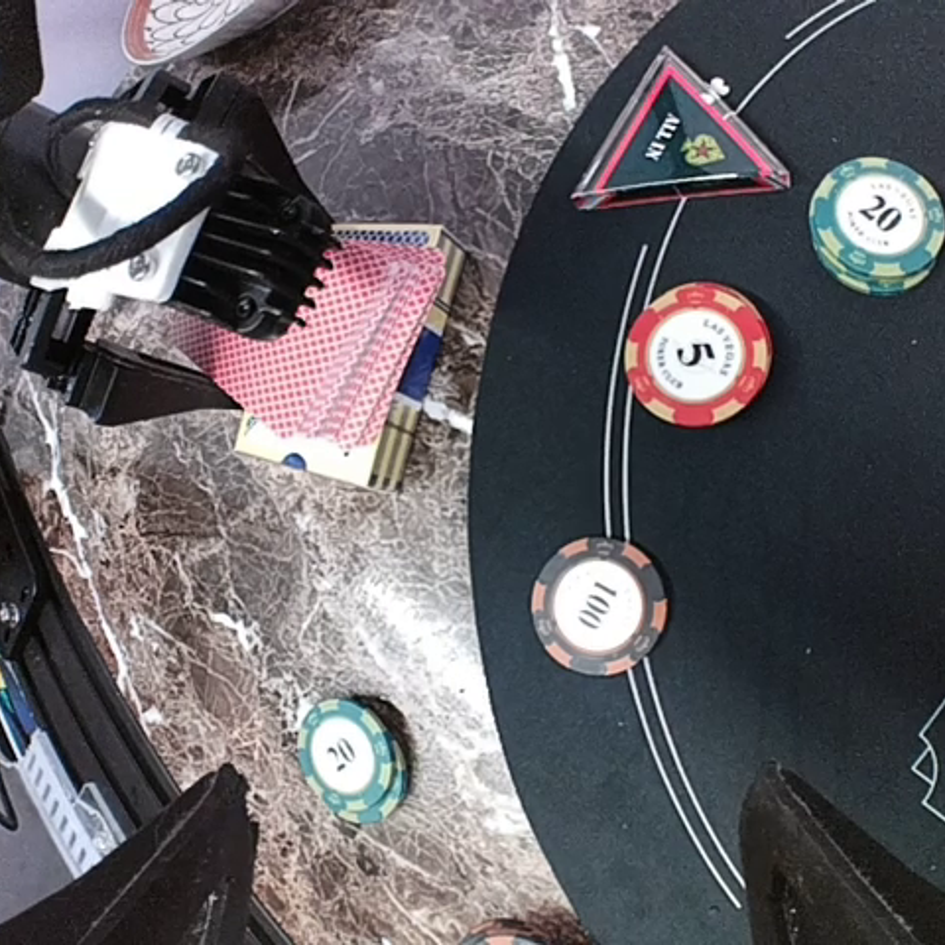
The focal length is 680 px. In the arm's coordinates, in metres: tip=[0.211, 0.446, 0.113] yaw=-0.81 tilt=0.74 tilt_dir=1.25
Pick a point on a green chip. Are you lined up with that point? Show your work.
Green chip: at (879, 217)
Where the gripper would land if lowered straight down: (632, 715)
Error right in the image: about 0.083 m
Error up in the image: about 0.135 m
Image right, in the arm's axes = (cos(yaw), sin(yaw)) = (cos(-0.81), sin(-0.81)) = (0.689, -0.724)
Image up, in the arm's axes = (-sin(yaw), cos(yaw)) = (0.724, 0.689)
Move = error right * image right + error up * image up = 0.083 * (0.689, -0.724) + 0.135 * (0.724, 0.689) = (0.155, 0.033) m
New position = tip + move = (0.211, 0.446) + (0.155, 0.033) = (0.366, 0.479) m
Length of the move = sqrt(0.155^2 + 0.033^2) = 0.158 m
Lined up (within 0.02 m)? 0.158 >= 0.02, so no
